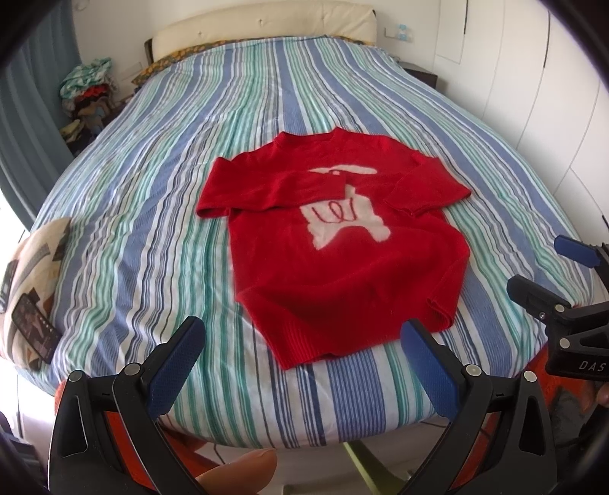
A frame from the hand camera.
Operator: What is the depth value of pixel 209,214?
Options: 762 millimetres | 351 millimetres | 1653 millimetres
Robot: 351 millimetres
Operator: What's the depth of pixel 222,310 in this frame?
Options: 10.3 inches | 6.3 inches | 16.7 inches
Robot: 10.3 inches
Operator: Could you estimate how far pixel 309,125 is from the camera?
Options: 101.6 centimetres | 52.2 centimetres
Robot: 52.2 centimetres
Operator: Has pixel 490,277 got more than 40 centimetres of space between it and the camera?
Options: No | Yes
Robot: No
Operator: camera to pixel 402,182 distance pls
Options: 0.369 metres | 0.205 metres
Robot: 0.369 metres
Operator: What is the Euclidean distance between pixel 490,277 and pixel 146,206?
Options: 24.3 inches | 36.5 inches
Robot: 24.3 inches
